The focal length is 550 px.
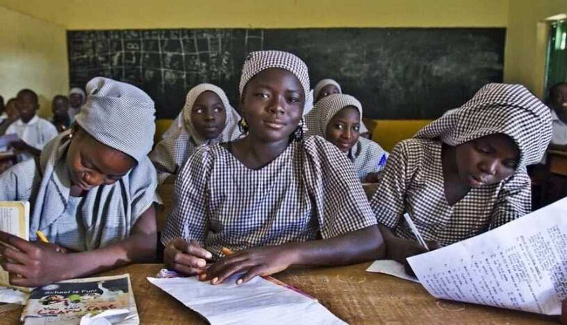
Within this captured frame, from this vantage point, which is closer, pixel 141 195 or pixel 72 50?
pixel 141 195

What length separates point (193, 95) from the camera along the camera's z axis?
417 centimetres

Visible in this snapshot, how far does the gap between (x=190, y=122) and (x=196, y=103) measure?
0.16 m

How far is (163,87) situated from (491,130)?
250 inches

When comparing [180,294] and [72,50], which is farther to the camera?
[72,50]

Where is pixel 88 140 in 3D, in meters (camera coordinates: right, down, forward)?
(-0.48, -0.05, 1.35)

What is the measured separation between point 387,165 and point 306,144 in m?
0.29

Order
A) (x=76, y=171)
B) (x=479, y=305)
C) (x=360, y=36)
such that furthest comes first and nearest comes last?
(x=360, y=36)
(x=76, y=171)
(x=479, y=305)

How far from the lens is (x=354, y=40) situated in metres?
7.20

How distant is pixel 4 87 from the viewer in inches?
237

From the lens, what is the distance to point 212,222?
1.54 meters

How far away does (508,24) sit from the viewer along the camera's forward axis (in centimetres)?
714

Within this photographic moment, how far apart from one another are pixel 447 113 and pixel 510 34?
621 cm

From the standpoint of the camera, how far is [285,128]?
5.17 feet

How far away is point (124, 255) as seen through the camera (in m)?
1.33

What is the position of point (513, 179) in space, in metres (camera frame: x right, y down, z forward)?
(0.64, 0.05, 1.53)

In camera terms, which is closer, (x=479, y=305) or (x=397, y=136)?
(x=479, y=305)

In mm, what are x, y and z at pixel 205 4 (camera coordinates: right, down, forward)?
(-1024, -2085, 7219)

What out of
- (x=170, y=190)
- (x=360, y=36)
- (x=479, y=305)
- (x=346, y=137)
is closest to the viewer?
(x=479, y=305)

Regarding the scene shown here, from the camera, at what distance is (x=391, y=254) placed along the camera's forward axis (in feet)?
4.61

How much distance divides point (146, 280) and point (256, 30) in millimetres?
6367

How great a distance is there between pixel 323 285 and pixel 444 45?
6556 millimetres

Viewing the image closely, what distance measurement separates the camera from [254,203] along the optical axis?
152 centimetres
